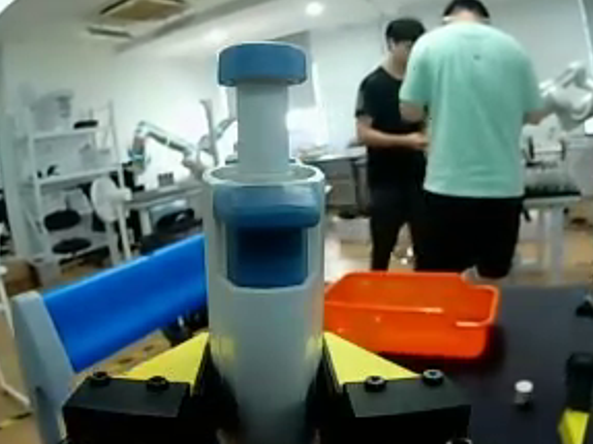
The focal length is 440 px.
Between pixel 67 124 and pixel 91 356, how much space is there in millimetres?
4733

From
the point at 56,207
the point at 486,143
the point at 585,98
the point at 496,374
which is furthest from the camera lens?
the point at 56,207

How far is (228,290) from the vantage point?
0.080 meters

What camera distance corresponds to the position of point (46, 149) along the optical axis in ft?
13.840

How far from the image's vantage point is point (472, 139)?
4.599 feet

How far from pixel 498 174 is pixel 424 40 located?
54.3 cm

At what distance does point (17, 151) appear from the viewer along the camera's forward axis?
13.300 feet

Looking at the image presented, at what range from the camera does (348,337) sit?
72.1 centimetres

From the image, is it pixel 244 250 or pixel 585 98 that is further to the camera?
pixel 585 98

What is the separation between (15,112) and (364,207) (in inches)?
153.70

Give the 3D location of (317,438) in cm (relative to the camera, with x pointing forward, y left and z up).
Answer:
(9.3, -0.5, -5.0)

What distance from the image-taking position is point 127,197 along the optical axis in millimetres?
3044

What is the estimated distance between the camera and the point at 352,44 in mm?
5410

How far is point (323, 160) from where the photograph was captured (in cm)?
556.9

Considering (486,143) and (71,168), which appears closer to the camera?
(486,143)

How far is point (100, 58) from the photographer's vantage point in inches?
190.12

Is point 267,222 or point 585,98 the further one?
point 585,98

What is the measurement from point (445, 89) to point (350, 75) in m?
4.401

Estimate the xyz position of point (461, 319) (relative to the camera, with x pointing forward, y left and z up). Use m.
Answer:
(0.740, -0.297, -0.179)

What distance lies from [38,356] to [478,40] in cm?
151.8

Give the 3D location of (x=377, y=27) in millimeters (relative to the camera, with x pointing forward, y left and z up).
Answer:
(5182, -1073, 2462)

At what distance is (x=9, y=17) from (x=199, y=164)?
254.2 centimetres

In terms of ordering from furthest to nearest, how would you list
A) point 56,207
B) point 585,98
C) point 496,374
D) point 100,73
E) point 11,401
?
point 100,73
point 56,207
point 11,401
point 585,98
point 496,374
